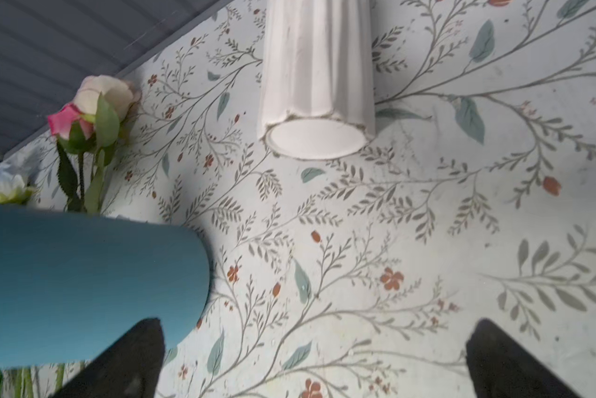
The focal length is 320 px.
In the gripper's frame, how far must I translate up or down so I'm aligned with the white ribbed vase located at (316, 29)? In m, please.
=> 0.065m up
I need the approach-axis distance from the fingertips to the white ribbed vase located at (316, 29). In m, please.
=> approximately 0.156m
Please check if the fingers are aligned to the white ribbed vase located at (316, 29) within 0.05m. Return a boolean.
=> false
